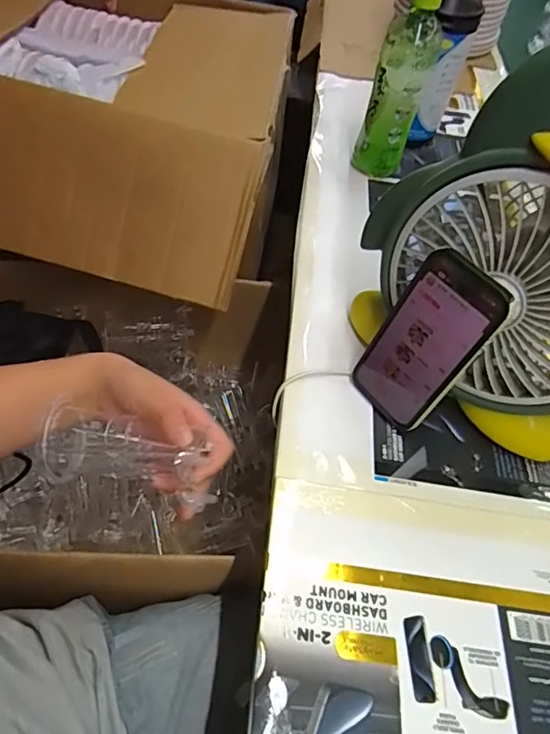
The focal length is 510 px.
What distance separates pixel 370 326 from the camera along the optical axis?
0.493 m

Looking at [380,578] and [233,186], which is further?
[233,186]

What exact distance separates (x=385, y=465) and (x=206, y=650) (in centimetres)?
23.9

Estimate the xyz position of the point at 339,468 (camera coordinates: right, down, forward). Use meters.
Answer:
(0.054, 0.086, 0.431)

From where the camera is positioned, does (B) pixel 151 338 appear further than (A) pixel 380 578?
Yes

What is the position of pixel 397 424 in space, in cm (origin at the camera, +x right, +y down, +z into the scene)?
(10.8, 5.2, 45.9)

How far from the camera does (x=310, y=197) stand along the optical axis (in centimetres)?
65.2

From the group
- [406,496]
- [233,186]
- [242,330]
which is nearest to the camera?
[406,496]

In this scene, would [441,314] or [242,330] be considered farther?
[242,330]

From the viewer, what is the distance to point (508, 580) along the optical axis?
15.45 inches

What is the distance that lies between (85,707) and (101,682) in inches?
0.83

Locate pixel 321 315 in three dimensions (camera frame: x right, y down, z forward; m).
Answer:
(0.049, -0.054, 0.545)

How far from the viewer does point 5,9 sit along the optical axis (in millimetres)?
819

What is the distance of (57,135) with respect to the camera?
1.979 feet

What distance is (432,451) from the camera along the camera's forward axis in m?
0.451

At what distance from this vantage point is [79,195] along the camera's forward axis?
24.29 inches

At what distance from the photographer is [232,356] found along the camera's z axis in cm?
86.6

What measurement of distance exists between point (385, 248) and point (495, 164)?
0.368ft

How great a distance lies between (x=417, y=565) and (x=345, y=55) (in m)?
0.871

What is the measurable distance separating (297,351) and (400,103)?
0.338 m

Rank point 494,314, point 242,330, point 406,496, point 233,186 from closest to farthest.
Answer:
1. point 494,314
2. point 406,496
3. point 233,186
4. point 242,330

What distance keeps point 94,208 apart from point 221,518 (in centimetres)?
46.4

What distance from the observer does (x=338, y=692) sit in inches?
13.10
